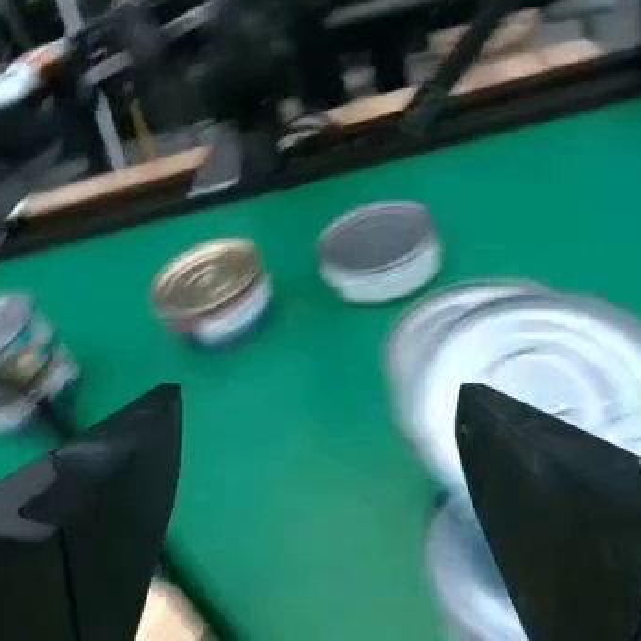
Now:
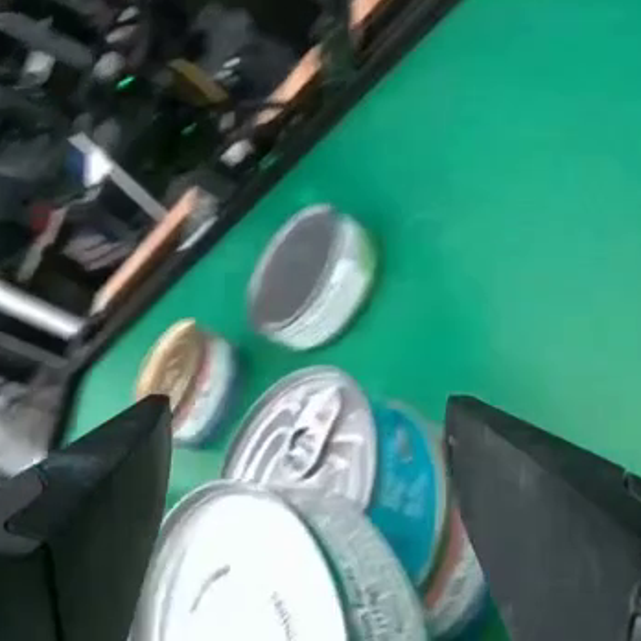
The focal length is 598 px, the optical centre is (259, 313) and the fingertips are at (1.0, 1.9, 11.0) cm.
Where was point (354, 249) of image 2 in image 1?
[439, 242]
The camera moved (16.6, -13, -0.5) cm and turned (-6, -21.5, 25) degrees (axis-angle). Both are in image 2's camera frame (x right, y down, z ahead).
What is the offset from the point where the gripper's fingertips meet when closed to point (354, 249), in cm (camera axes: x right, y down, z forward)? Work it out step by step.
In image 1: (439, 242)
Lens distortion: small
Corrected for the turn = (439, 242) rotated by (6, 21.5, -25) degrees = (652, 15)
Disparity in x = 652 - 354 = 298 px
Pixels from centre = 652 - 259 = 393 px
Depth = (focal length · move right - pixels from centre · move ahead) / disparity = (598 · 16.6 - 393 · (-0.5)) / 298 = (9926.8 - (-196.5)) / 298 = 10123.3 / 298 = 34.0 cm
Right of the camera = (x - centre x) · depth / focal length = (354 - 259) · 34.0 / 598 = 5.4 cm
Down from the camera = (y - centre y) · depth / focal length = (249 - 313) · 34.0 / 598 = -3.6 cm
From the fingertips = (right, down, depth) - fingertips = (5.4, -3.6, 34.0) - (1.0, 1.9, 11.0) = (4.4, -5.5, 23.0) cm
Between the fingers? no
